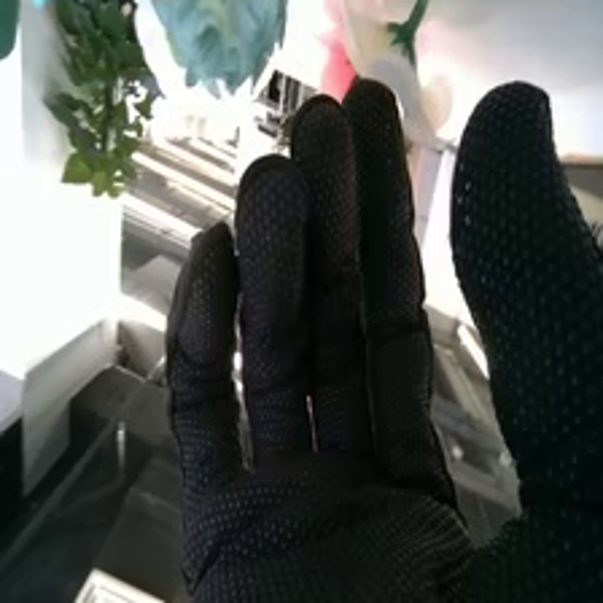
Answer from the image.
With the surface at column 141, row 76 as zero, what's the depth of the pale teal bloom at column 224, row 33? about -2.42 m
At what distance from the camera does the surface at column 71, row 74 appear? about 2.25 m
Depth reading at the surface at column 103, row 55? about 2.28 m
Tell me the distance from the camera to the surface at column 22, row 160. about 2.20 m
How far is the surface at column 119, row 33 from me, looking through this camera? about 2.29 m
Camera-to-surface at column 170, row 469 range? about 2.57 m
